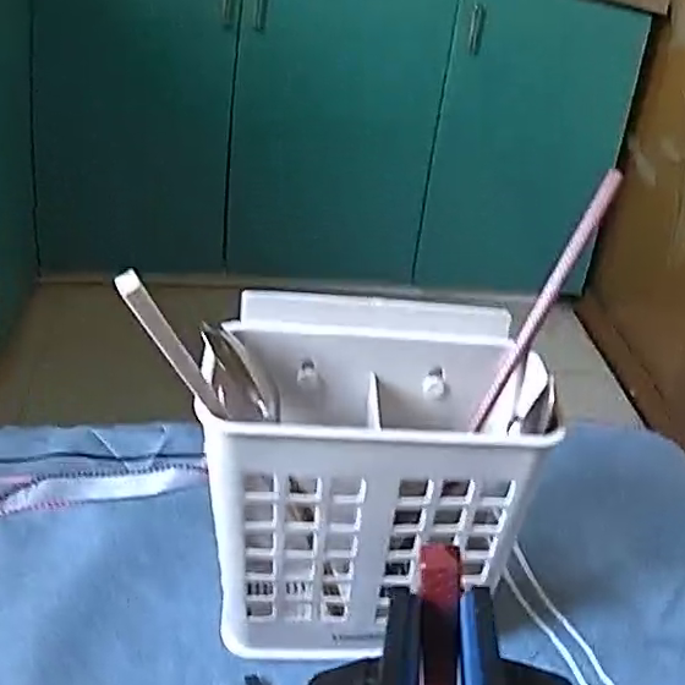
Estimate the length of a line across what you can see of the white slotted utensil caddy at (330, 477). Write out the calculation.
True size ≈ 13.3 cm
Opposite edges: (209, 472), (532, 486)
Size in pixels = √((532 − 209)² + (486 − 472)²) = 323 px
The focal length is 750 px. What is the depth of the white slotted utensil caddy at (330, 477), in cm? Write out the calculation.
Depth = focal length × true size / size in pixels = 750 × 13.3 / 323 = 30.9 cm
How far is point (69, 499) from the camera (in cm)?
41.8
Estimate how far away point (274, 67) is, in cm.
135.2
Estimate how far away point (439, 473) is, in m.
0.303
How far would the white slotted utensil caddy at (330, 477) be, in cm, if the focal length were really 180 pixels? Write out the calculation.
Depth = focal length × true size / size in pixels = 180 × 13.3 / 323 = 7.4 cm
